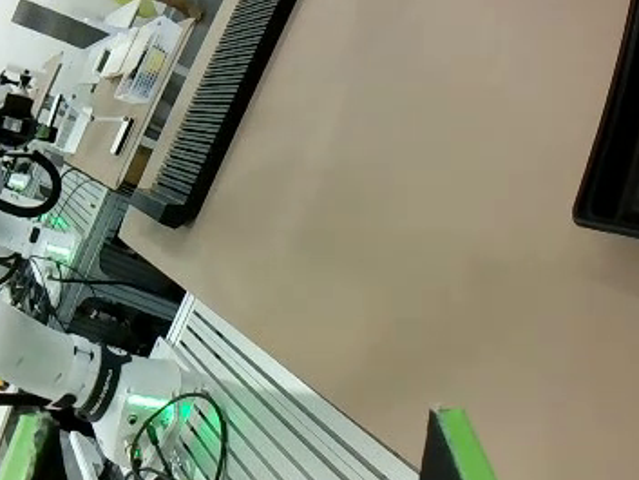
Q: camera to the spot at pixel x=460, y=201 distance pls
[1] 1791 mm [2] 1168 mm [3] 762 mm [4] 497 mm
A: [4]
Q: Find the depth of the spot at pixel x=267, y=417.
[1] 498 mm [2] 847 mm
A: [2]
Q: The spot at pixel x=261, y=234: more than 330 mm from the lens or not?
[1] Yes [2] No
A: [1]
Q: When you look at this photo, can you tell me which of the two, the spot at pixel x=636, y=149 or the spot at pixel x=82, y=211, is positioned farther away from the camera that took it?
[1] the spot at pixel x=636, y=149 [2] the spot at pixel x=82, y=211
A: [2]
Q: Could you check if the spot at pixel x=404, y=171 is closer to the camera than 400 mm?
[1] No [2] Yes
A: [1]
